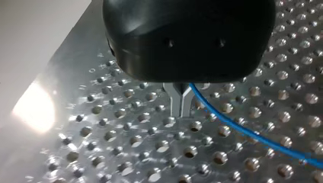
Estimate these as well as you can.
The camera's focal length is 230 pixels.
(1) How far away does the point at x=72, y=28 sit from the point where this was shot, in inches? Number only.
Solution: 10.3
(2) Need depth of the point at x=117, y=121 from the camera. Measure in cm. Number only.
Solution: 17.9
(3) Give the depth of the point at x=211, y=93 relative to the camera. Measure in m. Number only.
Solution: 0.187
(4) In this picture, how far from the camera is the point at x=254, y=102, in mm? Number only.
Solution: 178
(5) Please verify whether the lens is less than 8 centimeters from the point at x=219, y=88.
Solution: no
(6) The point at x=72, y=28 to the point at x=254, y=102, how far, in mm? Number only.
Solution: 208
